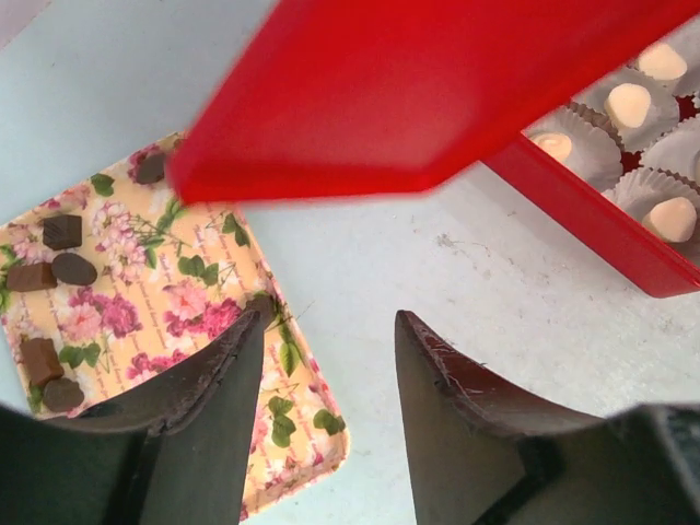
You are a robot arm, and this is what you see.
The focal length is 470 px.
Input: Camera-wise, pixel column 493, row 442 or pixel column 463, row 392, which is closer?
Output: Of pixel column 493, row 442 and pixel column 463, row 392, the camera is closer to pixel column 493, row 442.
Input: How far away does pixel column 596, row 133 sit from the point where this was shot (m)?
Output: The distance between the camera and pixel column 596, row 133 comes out to 0.36m.
Input: Quick one: depth of pixel column 459, row 203 (m)?
Output: In this image, the depth of pixel column 459, row 203 is roughly 0.37m.
Input: Can you estimate how far pixel column 133, row 407 is from pixel column 219, row 440 (m)?
Output: A straight line from pixel column 219, row 440 to pixel column 133, row 407 would be 0.02m long.
Input: Judging from the image, how far is pixel column 501, row 59 from pixel column 463, row 392 (m)?
Output: Measured point to point, pixel column 501, row 59 and pixel column 463, row 392 are 0.17m apart.
Input: How much is the distance from pixel column 493, row 442 to pixel column 459, row 203 (m)?
Output: A string stretched from pixel column 493, row 442 to pixel column 459, row 203 would measure 0.33m.
Input: Nearer to camera: pixel column 501, row 59, or pixel column 133, row 407?
Output: In the comparison between pixel column 501, row 59 and pixel column 133, row 407, the closer to the camera is pixel column 133, row 407.
